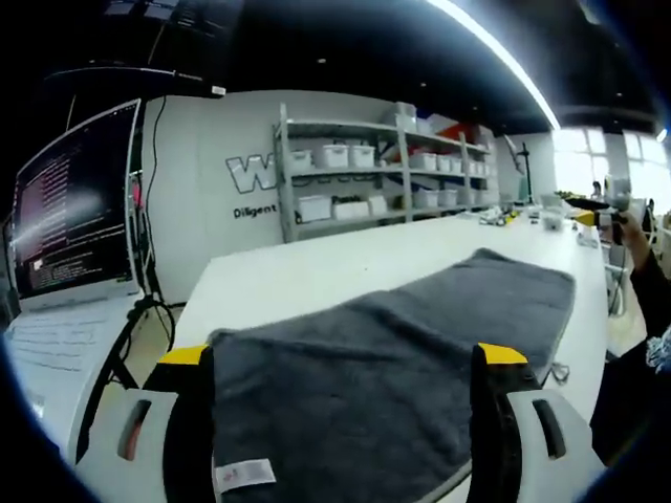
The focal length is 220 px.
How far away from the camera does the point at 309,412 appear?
7.06 inches

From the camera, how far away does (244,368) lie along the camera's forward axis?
0.245 metres

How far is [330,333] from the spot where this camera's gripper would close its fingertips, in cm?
21.2

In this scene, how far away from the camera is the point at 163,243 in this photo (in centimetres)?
232.4

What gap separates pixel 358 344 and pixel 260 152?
3.101m

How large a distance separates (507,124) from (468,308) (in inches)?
254.04

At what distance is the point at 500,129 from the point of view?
4.093 metres

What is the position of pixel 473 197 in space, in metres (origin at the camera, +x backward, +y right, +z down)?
(-3.936, 2.782, -1.102)

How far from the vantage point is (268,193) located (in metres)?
2.922

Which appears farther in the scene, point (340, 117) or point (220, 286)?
point (340, 117)

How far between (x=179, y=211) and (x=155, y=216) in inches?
15.50

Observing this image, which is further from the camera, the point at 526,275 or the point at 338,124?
the point at 338,124

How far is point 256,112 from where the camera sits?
2.580 metres

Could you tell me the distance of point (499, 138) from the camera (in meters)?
4.221

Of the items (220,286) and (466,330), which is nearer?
(466,330)

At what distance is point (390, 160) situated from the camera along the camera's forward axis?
10.829 ft

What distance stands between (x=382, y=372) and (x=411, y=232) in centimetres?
94.7

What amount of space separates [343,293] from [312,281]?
121 millimetres

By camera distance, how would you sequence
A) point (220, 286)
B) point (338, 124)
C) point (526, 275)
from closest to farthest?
point (526, 275), point (220, 286), point (338, 124)

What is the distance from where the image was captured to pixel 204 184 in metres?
2.497

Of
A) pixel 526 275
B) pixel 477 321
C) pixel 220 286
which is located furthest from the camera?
pixel 220 286

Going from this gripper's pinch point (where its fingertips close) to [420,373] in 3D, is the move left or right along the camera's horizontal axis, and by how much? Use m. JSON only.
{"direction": "right", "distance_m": 0.097}

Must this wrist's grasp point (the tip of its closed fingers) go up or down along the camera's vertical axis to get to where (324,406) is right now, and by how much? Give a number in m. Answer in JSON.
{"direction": "down", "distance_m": 0.109}

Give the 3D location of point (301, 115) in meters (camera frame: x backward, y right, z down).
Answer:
(-2.867, -0.571, -2.020)

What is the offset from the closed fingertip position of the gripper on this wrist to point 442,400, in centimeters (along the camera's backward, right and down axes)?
(-4.5, 10.8, 10.2)

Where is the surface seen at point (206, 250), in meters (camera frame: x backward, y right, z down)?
(-2.638, -1.812, 0.006)

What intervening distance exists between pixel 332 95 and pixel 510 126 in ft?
15.430
